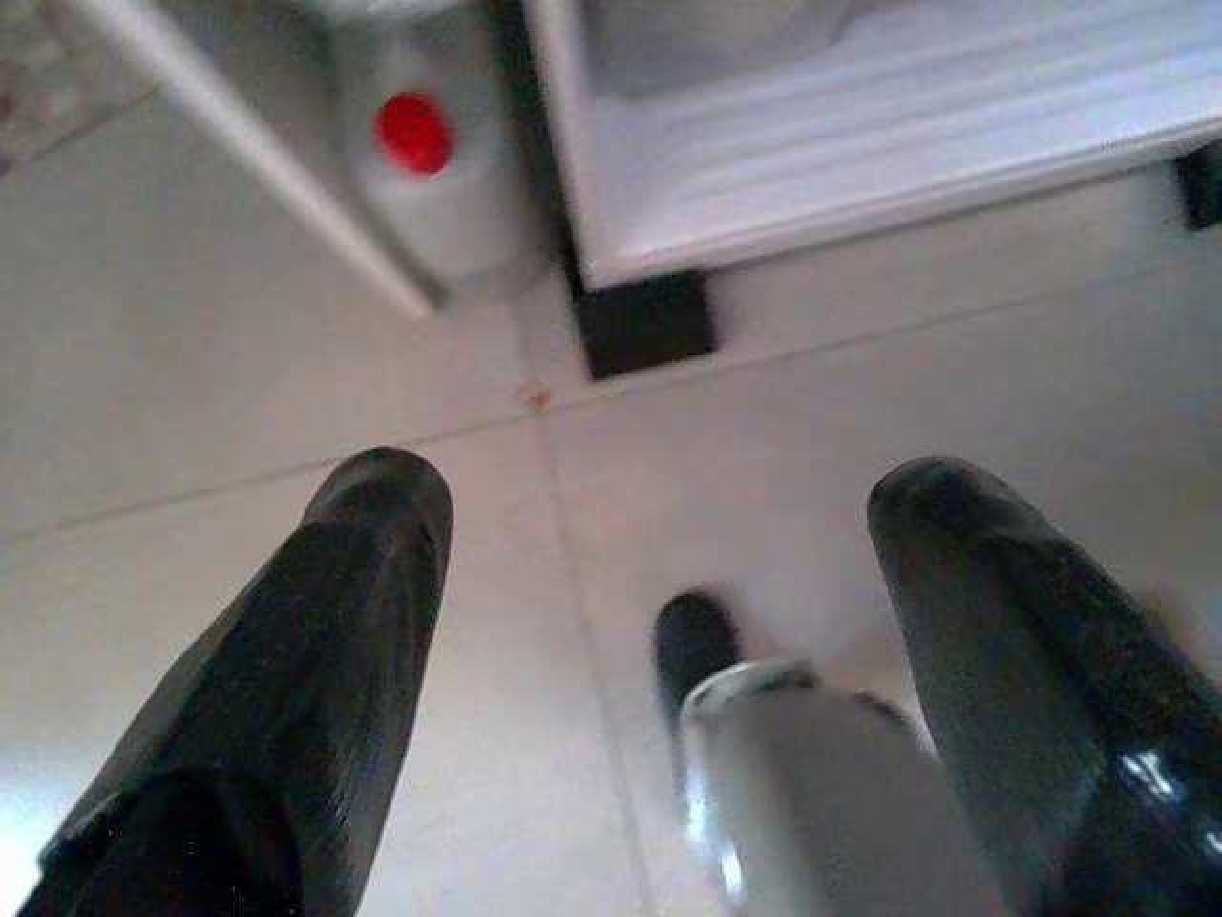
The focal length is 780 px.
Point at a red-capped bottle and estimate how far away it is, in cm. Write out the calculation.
Position in the image: (415, 136)
Endpoints: (354, 177), (510, 132)
Apparent span = sqrt((510 - 354)**2 + (177 - 132)**2) = 162 px
True span ~ 9.4 cm
Depth = focal length * true span / apparent span = 780 * 9.4 / 162 = 45.3 cm
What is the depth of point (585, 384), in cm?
65.5
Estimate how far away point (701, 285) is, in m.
0.616
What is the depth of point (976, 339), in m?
0.646
